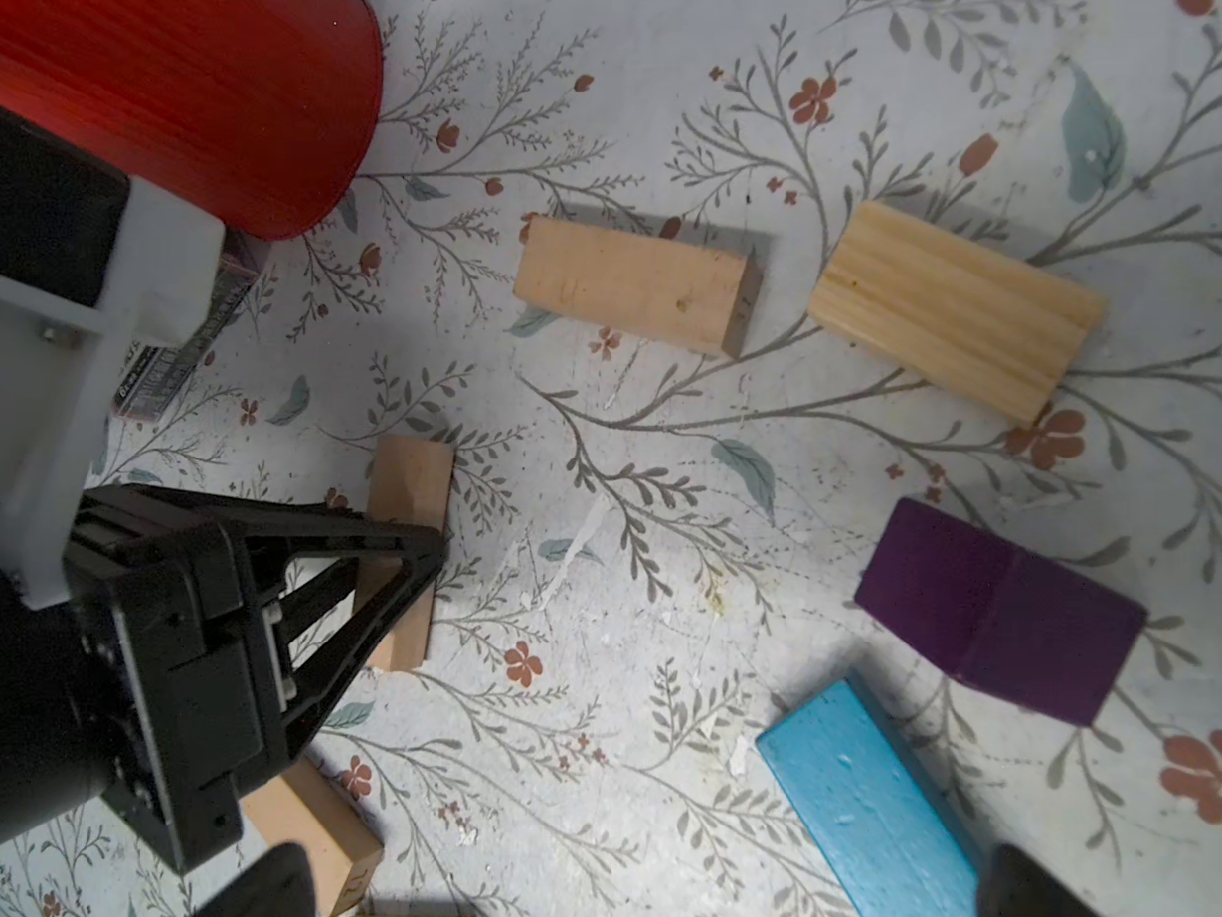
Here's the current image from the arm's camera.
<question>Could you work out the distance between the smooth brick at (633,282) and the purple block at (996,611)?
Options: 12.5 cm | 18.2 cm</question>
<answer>12.5 cm</answer>
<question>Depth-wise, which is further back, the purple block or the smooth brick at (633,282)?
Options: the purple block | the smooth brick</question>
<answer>the smooth brick</answer>
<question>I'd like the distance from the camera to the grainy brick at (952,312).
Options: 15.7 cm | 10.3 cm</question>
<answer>15.7 cm</answer>
